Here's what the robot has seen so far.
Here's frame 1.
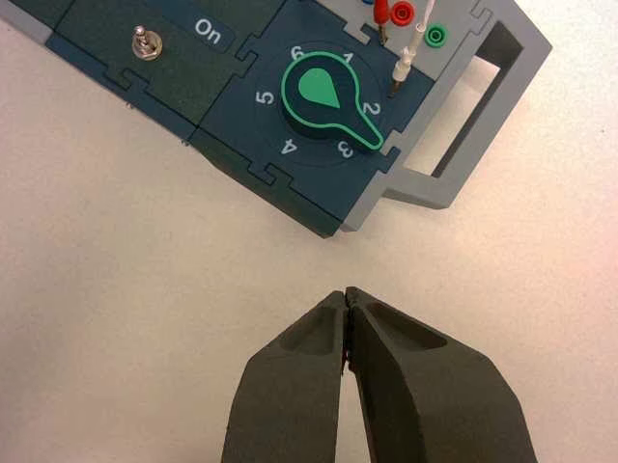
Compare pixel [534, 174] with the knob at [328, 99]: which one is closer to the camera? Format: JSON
{"value": "knob at [328, 99]"}
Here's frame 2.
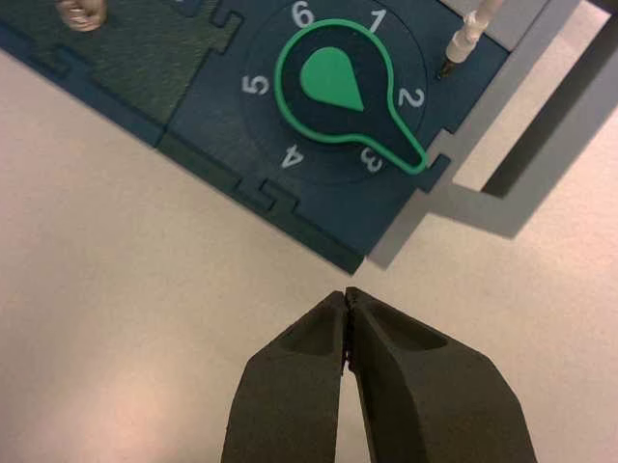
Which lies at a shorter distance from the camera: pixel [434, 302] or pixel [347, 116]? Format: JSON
{"value": "pixel [347, 116]"}
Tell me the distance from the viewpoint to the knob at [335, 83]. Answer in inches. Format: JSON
{"value_in": 5.5}
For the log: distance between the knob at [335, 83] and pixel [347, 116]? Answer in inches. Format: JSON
{"value_in": 0.5}
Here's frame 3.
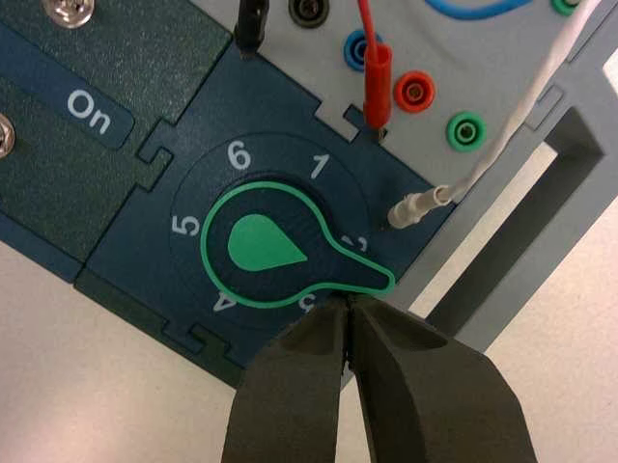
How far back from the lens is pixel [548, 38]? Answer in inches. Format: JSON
{"value_in": 5.4}
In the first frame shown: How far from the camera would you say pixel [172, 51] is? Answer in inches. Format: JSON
{"value_in": 9.2}
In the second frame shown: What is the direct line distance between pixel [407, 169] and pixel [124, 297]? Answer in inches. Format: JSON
{"value_in": 8.7}
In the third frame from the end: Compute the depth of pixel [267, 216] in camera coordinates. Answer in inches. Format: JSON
{"value_in": 12.6}
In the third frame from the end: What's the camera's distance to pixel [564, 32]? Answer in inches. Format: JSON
{"value_in": 12.7}
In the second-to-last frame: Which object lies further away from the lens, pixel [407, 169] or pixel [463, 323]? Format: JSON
{"value": "pixel [463, 323]"}
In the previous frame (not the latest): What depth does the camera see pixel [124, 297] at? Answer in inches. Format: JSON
{"value_in": 11.1}
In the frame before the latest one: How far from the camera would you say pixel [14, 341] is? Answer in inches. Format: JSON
{"value_in": 11.6}
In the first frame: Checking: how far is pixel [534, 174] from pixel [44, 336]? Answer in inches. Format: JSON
{"value_in": 15.9}
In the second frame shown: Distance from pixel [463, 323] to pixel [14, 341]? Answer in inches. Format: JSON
{"value_in": 12.3}
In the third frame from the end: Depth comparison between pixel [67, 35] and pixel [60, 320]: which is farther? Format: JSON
{"value": "pixel [60, 320]"}
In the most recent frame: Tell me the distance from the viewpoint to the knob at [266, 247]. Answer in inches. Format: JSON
{"value_in": 5.1}
